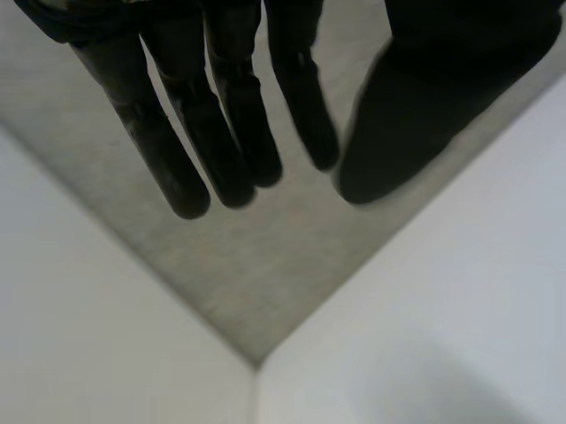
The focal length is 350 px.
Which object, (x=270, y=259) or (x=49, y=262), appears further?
(x=270, y=259)

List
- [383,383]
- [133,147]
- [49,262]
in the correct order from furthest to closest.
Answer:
1. [133,147]
2. [49,262]
3. [383,383]

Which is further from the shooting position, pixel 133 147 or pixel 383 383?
pixel 133 147

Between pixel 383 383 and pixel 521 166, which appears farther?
pixel 521 166

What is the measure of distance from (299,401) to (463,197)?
15.48 inches

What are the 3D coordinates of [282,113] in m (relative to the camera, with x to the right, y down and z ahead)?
(-0.002, -0.178, 0.608)

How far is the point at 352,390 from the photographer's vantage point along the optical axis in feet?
1.325

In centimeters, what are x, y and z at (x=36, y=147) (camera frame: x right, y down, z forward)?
(-43.5, -11.8, 60.6)

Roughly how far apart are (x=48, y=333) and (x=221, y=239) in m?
0.304

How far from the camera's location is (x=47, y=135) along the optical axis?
604mm

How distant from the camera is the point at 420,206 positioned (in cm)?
63.3

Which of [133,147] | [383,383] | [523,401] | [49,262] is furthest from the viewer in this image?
[133,147]

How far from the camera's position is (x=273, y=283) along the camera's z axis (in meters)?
0.644

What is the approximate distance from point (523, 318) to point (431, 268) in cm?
16.7

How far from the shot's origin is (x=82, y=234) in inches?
21.95

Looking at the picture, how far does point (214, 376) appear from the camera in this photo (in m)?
0.538

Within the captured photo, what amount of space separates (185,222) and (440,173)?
47.2cm

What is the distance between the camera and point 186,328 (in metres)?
0.581

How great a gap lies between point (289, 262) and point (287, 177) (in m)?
0.155

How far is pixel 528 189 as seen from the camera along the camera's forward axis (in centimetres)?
43.1

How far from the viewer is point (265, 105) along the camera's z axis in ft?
1.989

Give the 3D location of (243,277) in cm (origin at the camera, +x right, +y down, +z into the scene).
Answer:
(-7.4, 11.6, 64.2)

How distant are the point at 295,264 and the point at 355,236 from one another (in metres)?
0.122
